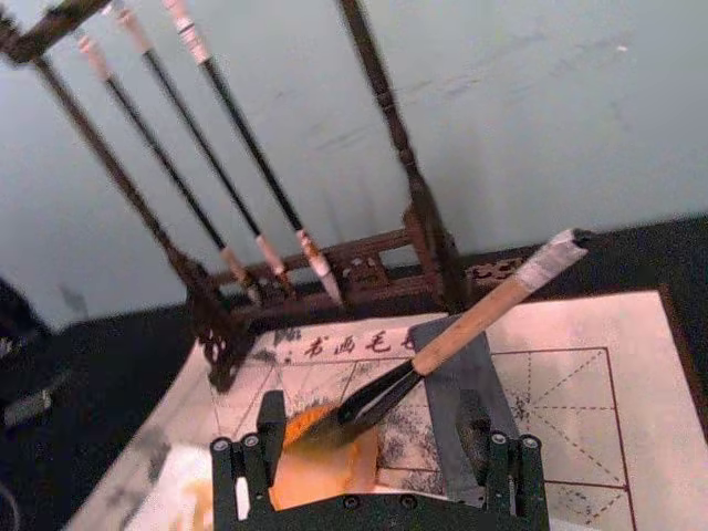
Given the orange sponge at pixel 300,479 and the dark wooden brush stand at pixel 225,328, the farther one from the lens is the dark wooden brush stand.
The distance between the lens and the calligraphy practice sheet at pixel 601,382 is 28.2 centimetres.
